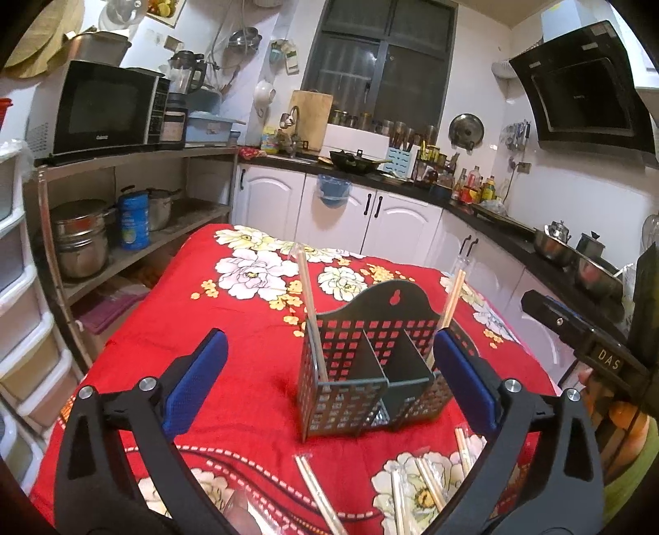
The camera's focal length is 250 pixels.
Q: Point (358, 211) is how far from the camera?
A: 141cm
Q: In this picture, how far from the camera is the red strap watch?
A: no red strap watch visible
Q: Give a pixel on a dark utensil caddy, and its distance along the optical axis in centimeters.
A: (370, 370), 22cm
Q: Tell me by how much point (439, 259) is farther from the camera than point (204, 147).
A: 23cm
